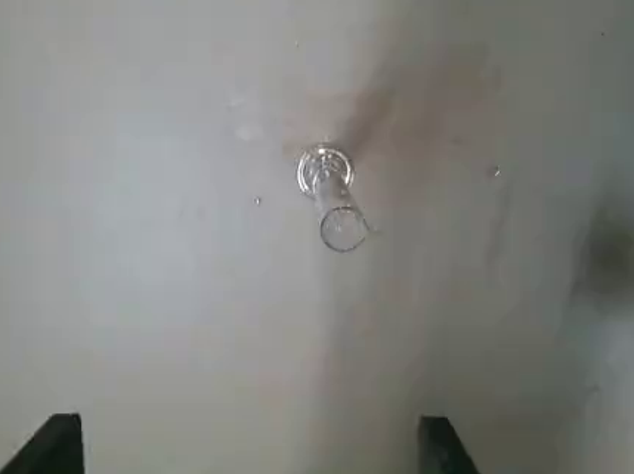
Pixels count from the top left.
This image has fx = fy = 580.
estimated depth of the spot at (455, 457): 116mm.
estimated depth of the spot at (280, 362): 657mm.
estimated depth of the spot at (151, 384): 658mm.
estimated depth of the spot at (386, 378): 669mm.
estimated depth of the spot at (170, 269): 622mm.
